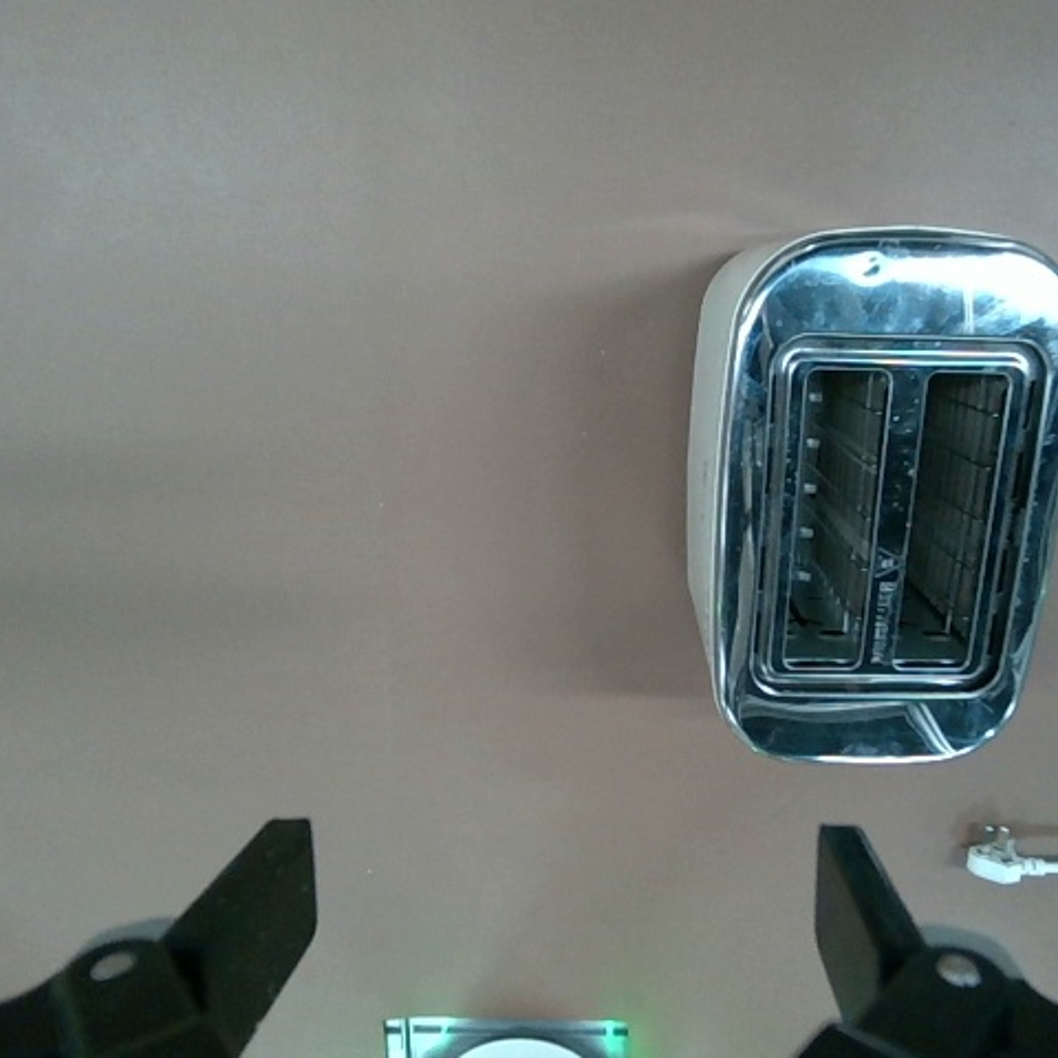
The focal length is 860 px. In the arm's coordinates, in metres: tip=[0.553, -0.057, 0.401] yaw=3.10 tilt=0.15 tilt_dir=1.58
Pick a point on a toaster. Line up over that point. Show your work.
Toaster: at (891, 532)
Spot straight below the gripper: (601, 460)
Error right in the image ≈ 0.131 m
Error up in the image ≈ -0.001 m
Image right, in the arm's axes = (cos(yaw), sin(yaw)) = (cos(3.10), sin(3.10)) = (-0.999, 0.042)
Image up, in the arm's axes = (-sin(yaw), cos(yaw)) = (-0.042, -0.999)
Move = error right × image right + error up × image up = 0.131 × (-0.999, 0.042) + (-0.001) × (-0.042, -0.999) = (-0.131, 0.007) m
Target = tip + move = (0.553, -0.057) + (-0.131, 0.007) = (0.422, -0.050) m
Distance to move = √((-0.131)² + 0.007²) = 0.131 m
Lined up before moving (within 0.02 m)? 0.131 ≥ 0.02, so no
